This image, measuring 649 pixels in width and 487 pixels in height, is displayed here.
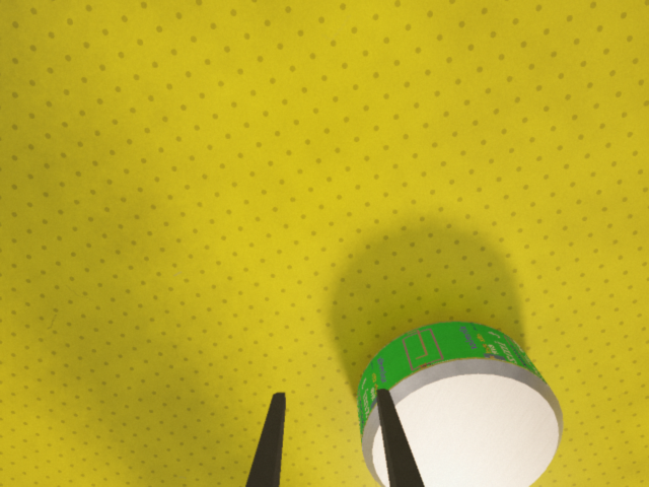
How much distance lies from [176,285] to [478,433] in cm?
14.0

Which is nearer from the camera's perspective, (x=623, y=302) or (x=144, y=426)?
(x=623, y=302)

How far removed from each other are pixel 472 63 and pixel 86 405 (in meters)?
0.230

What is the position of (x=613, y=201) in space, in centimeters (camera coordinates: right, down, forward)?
(11.7, -1.7, 17.7)

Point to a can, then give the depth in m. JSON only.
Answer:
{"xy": [461, 407], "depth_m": 0.173}

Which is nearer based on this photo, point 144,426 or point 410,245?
point 410,245

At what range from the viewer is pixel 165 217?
17.7cm

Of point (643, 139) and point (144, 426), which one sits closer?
point (643, 139)

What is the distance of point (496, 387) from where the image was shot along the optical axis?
0.169m

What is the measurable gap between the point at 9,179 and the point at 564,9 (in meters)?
0.214

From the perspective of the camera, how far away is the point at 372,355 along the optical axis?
0.205 meters

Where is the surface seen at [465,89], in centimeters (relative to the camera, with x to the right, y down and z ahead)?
(5.2, -5.6, 16.0)

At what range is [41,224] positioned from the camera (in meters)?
0.177

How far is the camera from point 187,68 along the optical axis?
0.510ft

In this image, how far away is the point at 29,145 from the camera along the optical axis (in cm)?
16.5

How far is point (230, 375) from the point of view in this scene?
20.8cm

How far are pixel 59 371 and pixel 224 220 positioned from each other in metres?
0.113

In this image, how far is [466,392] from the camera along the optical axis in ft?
0.557
